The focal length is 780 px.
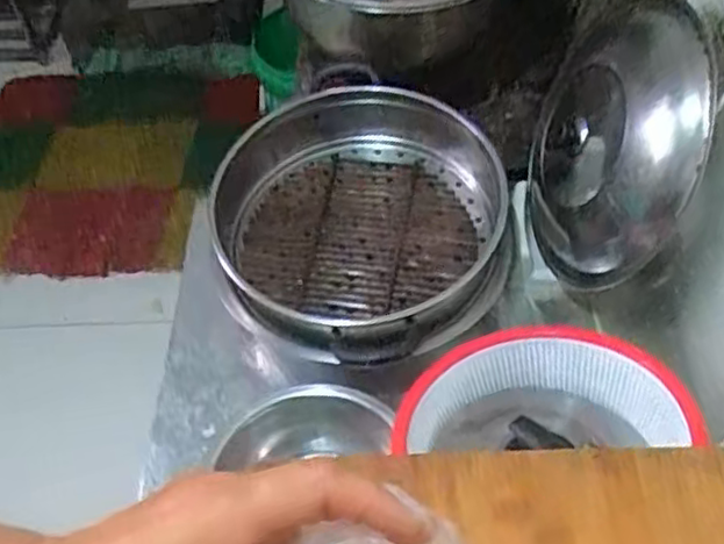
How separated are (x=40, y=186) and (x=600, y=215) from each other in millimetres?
1142

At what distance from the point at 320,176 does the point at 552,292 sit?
327mm

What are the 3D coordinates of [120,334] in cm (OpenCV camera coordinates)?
(-45.3, 11.7, 145.6)

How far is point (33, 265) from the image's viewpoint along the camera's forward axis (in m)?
1.625

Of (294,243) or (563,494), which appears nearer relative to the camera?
(563,494)

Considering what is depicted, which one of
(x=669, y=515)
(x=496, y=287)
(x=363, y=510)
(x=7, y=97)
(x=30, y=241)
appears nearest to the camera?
(x=363, y=510)

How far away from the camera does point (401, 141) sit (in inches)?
39.67

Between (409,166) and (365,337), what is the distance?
288 millimetres

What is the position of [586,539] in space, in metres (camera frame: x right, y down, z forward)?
(0.129, 0.154, 0.439)

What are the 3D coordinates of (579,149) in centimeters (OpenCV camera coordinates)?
(24.3, -13.7, 87.9)

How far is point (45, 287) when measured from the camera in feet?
4.797

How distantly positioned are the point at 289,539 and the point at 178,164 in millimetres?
1401

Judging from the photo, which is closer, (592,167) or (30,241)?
(592,167)

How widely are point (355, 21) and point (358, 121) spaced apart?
0.122m

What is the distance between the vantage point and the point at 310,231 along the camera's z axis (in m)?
0.983

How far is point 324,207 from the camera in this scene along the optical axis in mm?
995

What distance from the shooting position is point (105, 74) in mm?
1832

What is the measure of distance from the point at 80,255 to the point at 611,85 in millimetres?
1177

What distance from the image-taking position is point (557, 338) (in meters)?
0.758

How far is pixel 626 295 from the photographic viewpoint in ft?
2.798

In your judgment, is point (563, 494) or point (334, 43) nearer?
point (563, 494)

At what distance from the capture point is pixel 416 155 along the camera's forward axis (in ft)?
3.311

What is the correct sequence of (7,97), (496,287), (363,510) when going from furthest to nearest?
(7,97) > (496,287) > (363,510)
